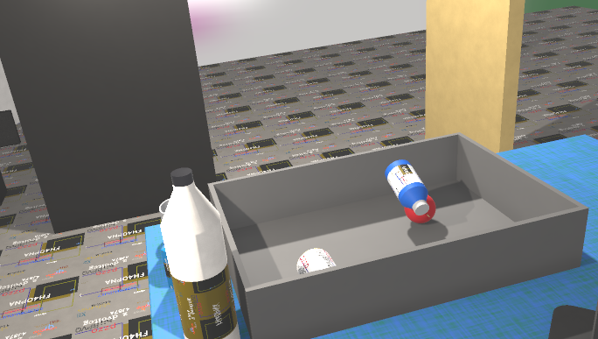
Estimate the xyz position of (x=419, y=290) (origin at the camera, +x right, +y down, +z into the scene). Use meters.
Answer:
(0.198, 0.199, 0.926)

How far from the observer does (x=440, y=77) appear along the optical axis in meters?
2.376

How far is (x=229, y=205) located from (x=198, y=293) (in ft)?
1.331

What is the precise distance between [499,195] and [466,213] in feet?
0.252

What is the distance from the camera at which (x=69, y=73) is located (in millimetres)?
2347

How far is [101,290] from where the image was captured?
7.105 feet

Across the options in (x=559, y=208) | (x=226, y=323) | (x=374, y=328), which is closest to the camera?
(x=226, y=323)

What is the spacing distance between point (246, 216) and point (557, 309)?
0.628 m

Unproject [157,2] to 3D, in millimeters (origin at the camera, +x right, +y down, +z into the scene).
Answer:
(-605, -715, 2342)

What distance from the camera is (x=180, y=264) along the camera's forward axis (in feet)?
2.598

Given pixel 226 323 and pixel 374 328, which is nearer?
pixel 226 323

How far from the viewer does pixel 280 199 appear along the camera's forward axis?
4.044ft

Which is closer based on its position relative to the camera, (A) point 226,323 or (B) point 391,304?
(A) point 226,323

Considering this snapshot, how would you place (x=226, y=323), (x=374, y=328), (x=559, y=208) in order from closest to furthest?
(x=226, y=323) < (x=374, y=328) < (x=559, y=208)

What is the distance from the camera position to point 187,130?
259.7 cm

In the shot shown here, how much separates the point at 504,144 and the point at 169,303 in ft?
4.884

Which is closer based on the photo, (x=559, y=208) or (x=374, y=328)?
(x=374, y=328)

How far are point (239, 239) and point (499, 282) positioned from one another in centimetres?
52.2

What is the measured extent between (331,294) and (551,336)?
1.090 feet

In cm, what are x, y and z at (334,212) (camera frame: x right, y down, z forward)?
(8.0, 9.7, 125.8)

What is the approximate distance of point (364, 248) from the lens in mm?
1117

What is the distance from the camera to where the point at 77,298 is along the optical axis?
2131mm

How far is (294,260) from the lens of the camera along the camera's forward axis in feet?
3.601
